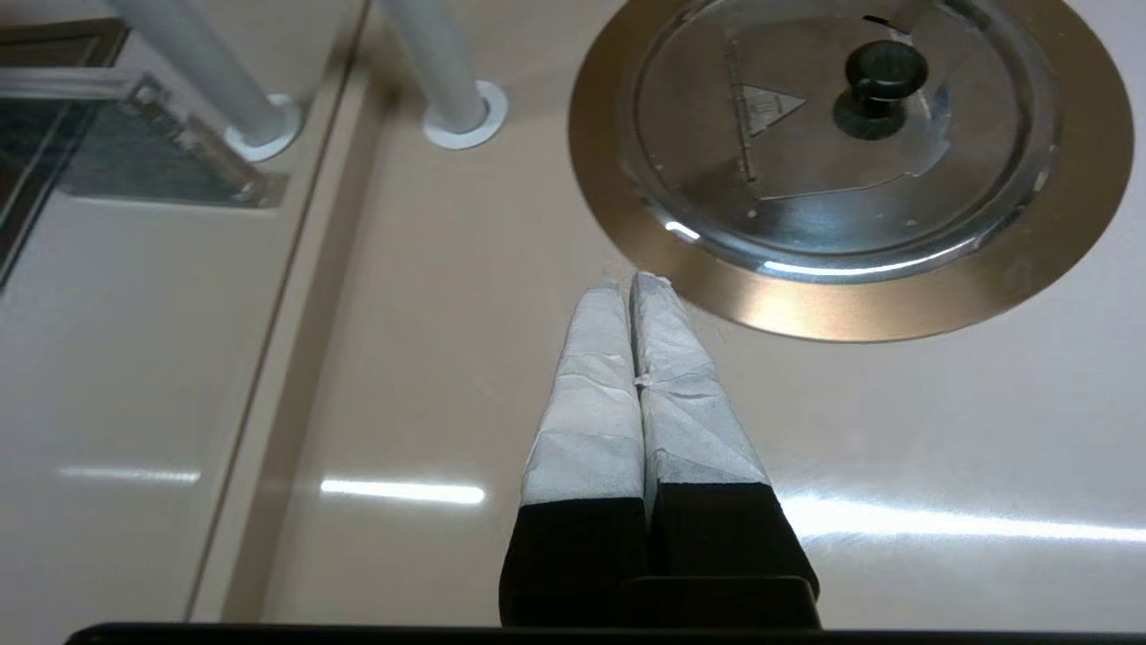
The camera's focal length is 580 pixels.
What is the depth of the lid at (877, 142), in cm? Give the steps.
Actual size ≈ 26.8 cm
Endpoints: (571, 142), (1063, 142)
Apparent size = 1063 − 571 = 492 px
Distance from the camera = focal length × actual size / apparent size = 580 × 26.8 / 492 = 31.6 cm
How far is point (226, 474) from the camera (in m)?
0.268
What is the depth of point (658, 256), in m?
0.320
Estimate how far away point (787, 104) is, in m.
0.345
